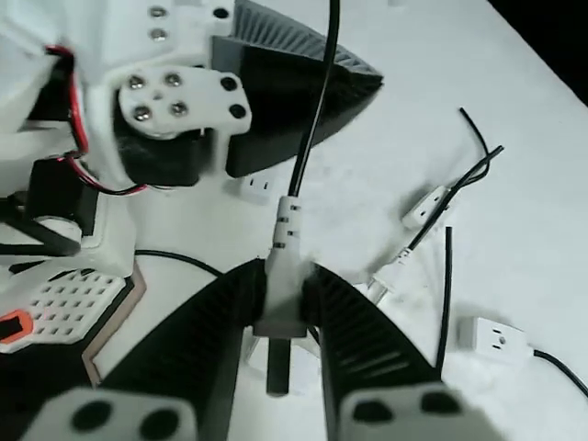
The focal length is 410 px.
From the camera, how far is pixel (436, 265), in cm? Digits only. 35.9
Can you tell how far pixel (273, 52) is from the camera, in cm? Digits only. 14.2
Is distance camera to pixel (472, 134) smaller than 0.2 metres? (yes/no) no
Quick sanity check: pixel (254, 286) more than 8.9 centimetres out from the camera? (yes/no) yes
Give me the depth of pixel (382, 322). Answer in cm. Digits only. 10.4
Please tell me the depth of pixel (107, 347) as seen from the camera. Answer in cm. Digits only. 28.9
